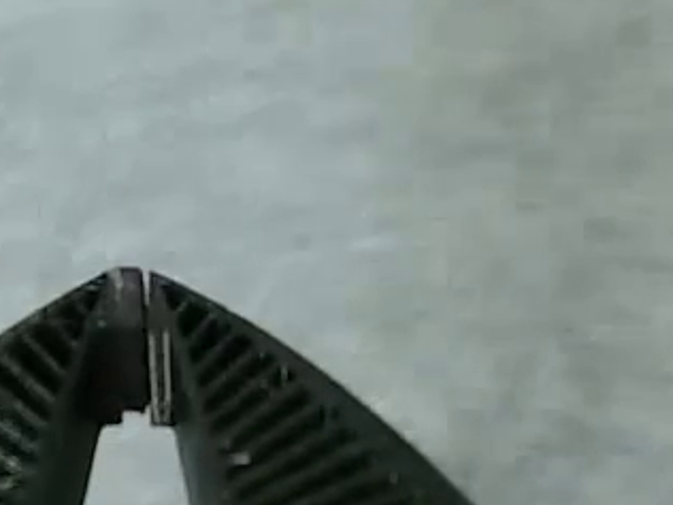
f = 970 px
Operator: Measure how far the spot at pixel x=439, y=28 and the spot at pixel x=158, y=384 are from each other. (in m) A rough figure will do. Just the number.
Robot: 0.20
Operator: the depth at the spot at pixel x=629, y=305? (in m) A rough figure will do. Just the number.
Robot: 0.30
Operator: From where the camera stands, is the spot at pixel x=158, y=384 or the spot at pixel x=484, y=478 closer?
Robot: spot at pixel x=158, y=384
Operator: Tell me if the spot at pixel x=11, y=118 is beyond 0.39 m from the camera. (yes/no)
Robot: No.
Operator: Along the viewing direction, how far away is the spot at pixel x=137, y=111? (in m) A rough figure will do. Just the number.
Robot: 0.27
